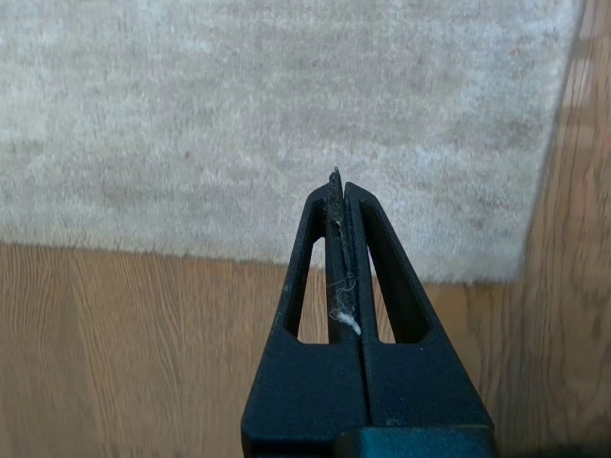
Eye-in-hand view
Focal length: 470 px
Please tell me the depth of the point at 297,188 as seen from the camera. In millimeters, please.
Estimated at 472 millimeters.
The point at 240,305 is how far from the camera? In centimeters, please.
It's roughly 53.7 centimeters from the lens.
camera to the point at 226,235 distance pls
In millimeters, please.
It's about 499 millimeters away.
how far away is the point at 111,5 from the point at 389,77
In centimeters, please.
It's about 27.1 centimeters.
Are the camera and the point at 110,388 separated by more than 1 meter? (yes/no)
No.
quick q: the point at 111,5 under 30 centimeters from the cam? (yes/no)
No.
